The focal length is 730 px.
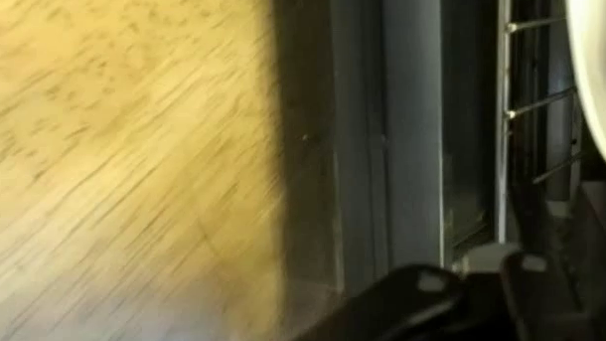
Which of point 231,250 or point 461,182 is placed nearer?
point 231,250

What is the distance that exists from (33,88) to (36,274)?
0.153 ft

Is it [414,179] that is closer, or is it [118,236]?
[118,236]

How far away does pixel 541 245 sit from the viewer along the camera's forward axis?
13.1 centimetres

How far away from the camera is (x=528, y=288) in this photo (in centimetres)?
11.5

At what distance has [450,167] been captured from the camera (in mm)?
263

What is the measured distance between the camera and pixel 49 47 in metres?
0.188

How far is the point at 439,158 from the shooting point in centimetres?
25.7

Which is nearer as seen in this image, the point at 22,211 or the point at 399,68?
the point at 22,211

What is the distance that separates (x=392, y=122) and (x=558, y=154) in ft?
0.392

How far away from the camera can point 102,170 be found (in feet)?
0.674

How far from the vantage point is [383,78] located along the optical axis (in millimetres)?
256

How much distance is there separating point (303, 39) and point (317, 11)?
0.012 metres

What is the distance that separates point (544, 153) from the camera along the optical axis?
1.092 feet

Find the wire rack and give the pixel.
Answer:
(504, 70)

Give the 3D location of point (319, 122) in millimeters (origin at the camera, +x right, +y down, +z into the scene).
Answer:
(6, -17, 268)

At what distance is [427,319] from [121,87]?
12.3 cm

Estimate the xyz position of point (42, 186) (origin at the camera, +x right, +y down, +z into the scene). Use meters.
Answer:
(-0.063, 0.004, 0.194)
